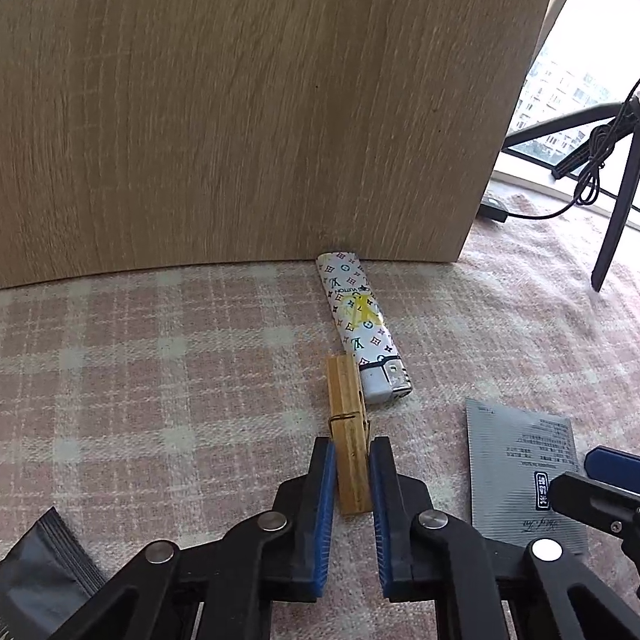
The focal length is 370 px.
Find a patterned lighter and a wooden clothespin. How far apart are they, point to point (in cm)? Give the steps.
Patterned lighter: at (362, 329), depth ≈ 16.0 cm
Wooden clothespin: at (347, 423), depth ≈ 12.8 cm
Offset in the image plane ≈ 3.6 cm
Depth offset = 16.0 - 12.8 = 3.2 cm
Straight-line distance = sqrt(offset in the image plane^2 + depth offset^2) = sqrt(3.6^2 + 3.2^2) = 4.8 cm
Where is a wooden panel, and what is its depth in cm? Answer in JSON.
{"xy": [180, 112], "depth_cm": 11.1}
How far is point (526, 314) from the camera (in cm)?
22.1
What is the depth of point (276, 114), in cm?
12.6
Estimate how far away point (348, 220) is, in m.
0.177
